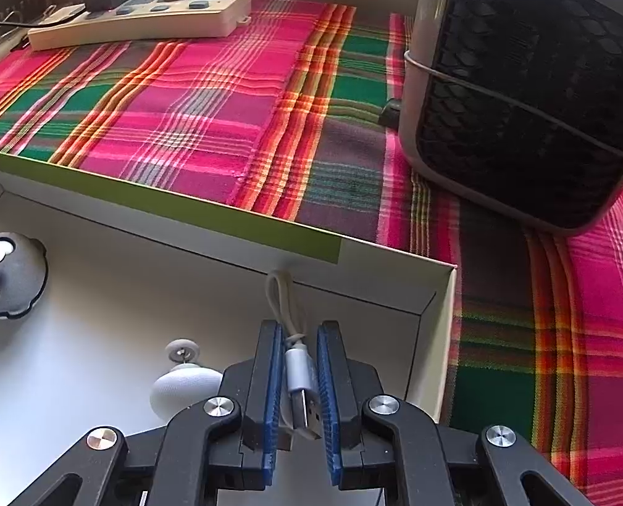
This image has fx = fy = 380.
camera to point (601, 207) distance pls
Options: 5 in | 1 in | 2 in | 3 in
5 in
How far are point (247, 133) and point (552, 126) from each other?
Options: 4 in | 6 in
6 in
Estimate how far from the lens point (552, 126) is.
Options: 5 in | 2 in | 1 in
5 in
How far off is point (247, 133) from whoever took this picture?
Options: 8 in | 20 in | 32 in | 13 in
8 in
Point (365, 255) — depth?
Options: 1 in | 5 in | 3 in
5 in
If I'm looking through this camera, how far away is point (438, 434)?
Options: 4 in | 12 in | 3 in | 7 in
3 in
